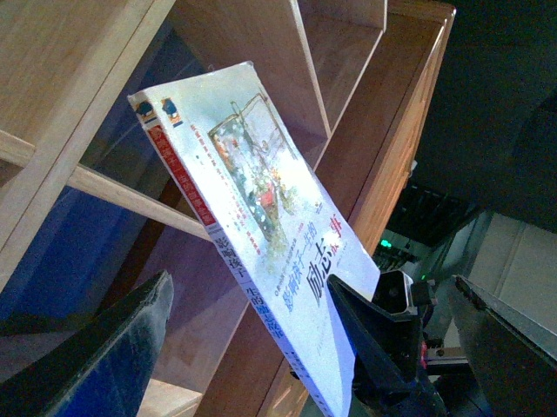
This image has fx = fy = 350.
line length the paperback at (x=260, y=191) to the shelf at (x=373, y=147): 79.4 cm
the paperback at (x=260, y=191) range from camera: 23.2 cm
camera depth of the surface at (x=264, y=185): 23.9 cm
the surface at (x=232, y=247) or the shelf at (x=373, y=147) nearer camera: the surface at (x=232, y=247)
distance camera to the surface at (x=377, y=372): 24.9 cm
the surface at (x=180, y=279) range from camera: 83.8 cm
farther object (the surface at (x=209, y=350) | the surface at (x=50, y=94)): the surface at (x=209, y=350)
